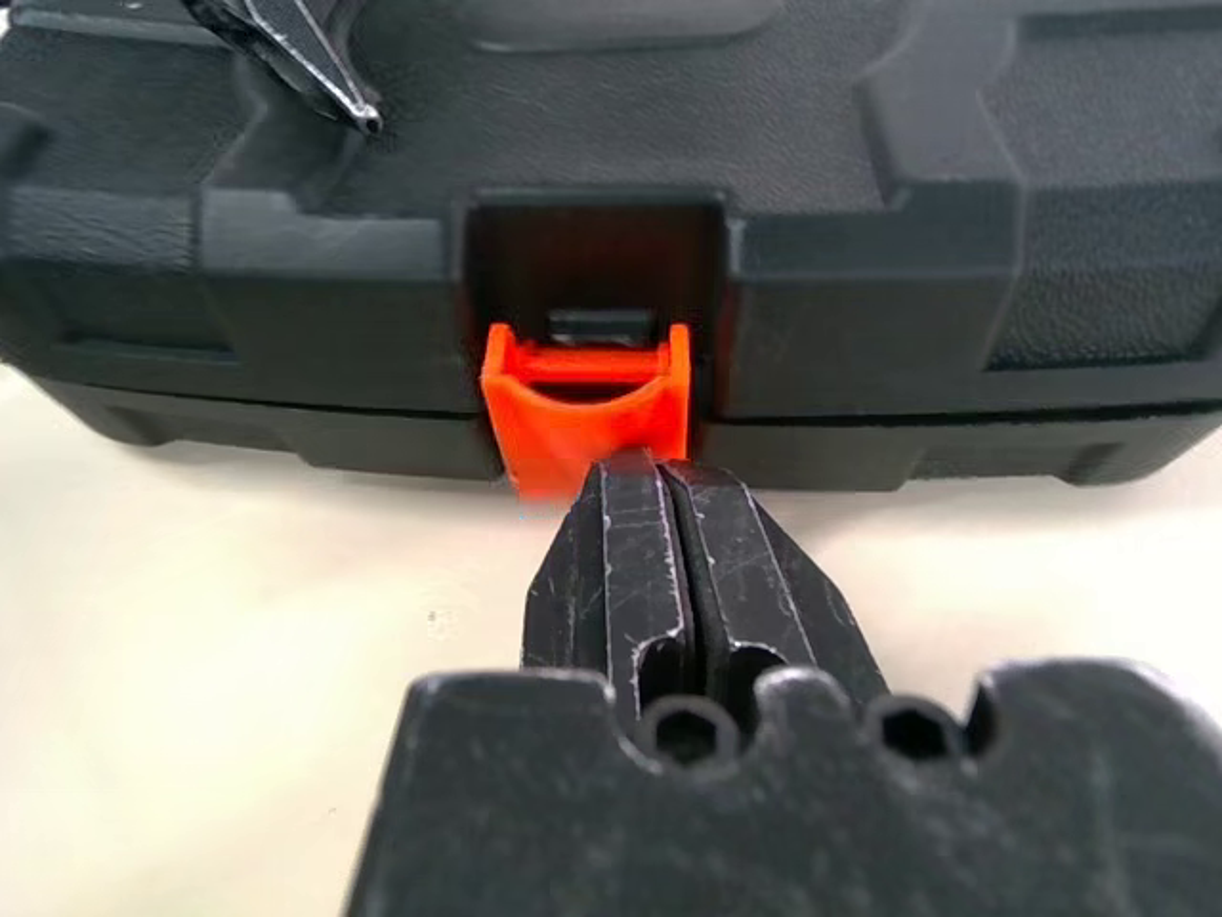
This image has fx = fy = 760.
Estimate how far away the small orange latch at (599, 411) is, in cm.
10.7
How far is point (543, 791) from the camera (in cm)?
4.5
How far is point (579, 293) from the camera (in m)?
0.10
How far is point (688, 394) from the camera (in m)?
0.10
